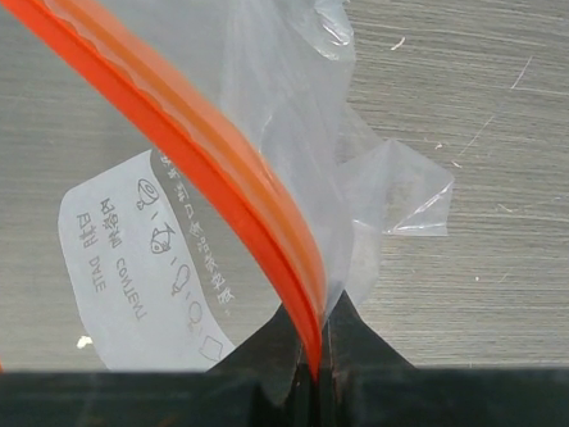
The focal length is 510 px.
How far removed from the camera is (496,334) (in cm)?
34.6

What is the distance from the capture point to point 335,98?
33.0cm

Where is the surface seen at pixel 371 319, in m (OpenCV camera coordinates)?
(0.059, 0.072, 0.334)

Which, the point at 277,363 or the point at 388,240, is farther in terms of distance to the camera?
the point at 388,240

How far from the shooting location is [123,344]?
0.226m

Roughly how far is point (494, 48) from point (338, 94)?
0.116 meters

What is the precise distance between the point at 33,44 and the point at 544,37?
33.2 cm

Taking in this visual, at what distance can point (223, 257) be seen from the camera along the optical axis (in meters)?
0.328

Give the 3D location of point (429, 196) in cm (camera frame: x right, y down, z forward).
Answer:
(9.9, -1.1, 33.5)

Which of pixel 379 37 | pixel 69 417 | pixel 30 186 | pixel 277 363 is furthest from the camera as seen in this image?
pixel 379 37

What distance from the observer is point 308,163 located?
33.3cm

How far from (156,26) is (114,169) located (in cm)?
9.7

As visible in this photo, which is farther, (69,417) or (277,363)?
(277,363)

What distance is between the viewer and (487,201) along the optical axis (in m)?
0.343

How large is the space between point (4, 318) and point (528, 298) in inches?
13.50

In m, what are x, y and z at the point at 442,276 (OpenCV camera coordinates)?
(0.110, 0.043, 0.340)

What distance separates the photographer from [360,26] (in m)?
0.328

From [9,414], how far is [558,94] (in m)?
0.393

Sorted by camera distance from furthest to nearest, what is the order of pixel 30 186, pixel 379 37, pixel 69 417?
pixel 379 37, pixel 30 186, pixel 69 417

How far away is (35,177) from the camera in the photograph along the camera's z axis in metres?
0.305

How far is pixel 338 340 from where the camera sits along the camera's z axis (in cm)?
9.4

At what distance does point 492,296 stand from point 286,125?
187mm

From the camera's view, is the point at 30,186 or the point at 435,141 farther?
the point at 435,141
